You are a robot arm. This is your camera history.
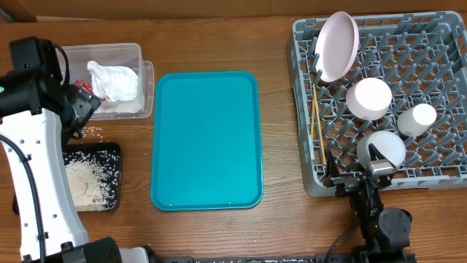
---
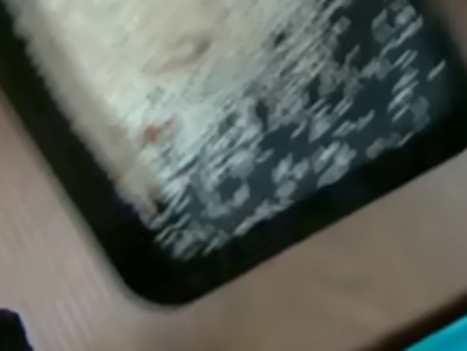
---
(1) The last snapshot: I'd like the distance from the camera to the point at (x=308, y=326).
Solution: roughly 0.362m
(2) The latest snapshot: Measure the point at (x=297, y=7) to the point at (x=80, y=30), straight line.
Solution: roughly 0.105m
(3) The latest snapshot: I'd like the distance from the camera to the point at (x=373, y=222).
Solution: roughly 0.345m
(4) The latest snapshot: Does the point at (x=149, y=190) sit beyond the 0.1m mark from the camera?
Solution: yes
